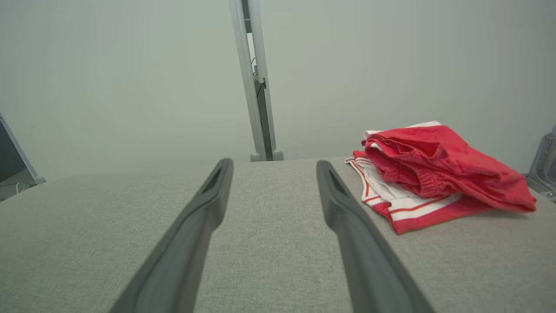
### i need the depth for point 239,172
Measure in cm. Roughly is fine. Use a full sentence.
Looking through the camera, point 239,172 is about 42 cm away.

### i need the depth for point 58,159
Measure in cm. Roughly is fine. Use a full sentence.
Looking through the camera, point 58,159 is about 90 cm away.

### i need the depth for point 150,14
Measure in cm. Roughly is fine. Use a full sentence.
Looking through the camera, point 150,14 is about 62 cm away.

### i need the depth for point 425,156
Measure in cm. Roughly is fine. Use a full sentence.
Looking through the camera, point 425,156 is about 24 cm away.

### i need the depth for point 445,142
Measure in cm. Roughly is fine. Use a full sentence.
Looking through the camera, point 445,142 is about 31 cm away.

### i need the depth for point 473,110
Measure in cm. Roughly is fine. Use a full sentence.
Looking through the camera, point 473,110 is about 67 cm away.

